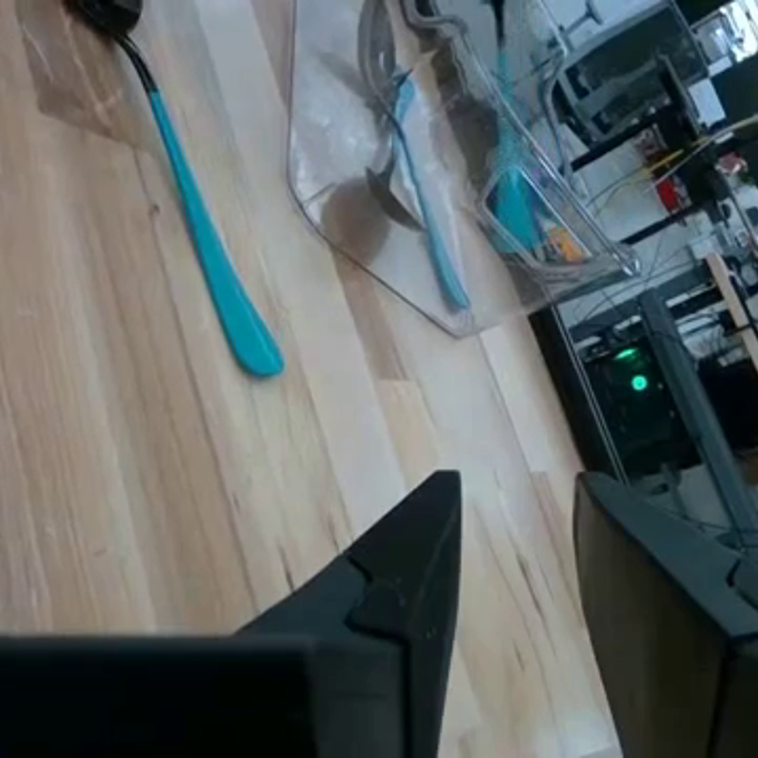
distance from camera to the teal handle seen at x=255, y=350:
10 inches
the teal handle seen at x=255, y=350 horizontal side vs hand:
left
